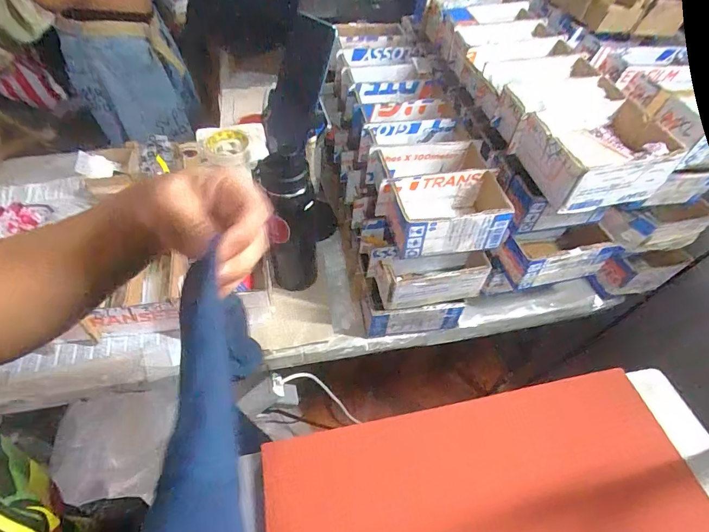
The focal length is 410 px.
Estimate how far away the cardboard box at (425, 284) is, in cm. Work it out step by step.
Opposite edges: (373, 278), (490, 272)
Physical span ~ 17.7 cm
Apparent span = sqrt((490 - 373)**2 + (278 - 272)**2) = 117 px
Distance from the camera = focal length * physical span / apparent span = 410 * 17.7 / 117 = 62.0 cm
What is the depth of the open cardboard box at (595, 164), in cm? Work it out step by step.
Opposite edges: (524, 168), (685, 147)
Physical span ~ 22.6 cm
Apparent span = sqrt((685 - 524)**2 + (168 - 147)**2) = 162 px
Distance from the camera = focal length * physical span / apparent span = 410 * 22.6 / 162 = 57.2 cm
